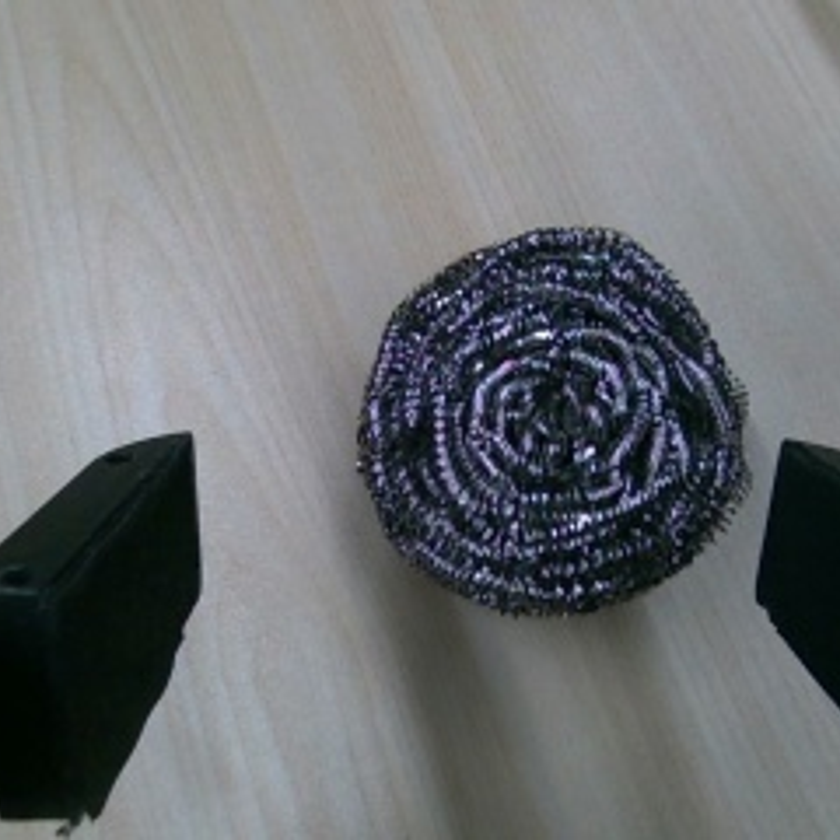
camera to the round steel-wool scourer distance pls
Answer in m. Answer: 0.105 meters
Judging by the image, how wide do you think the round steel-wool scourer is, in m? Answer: 0.055 meters
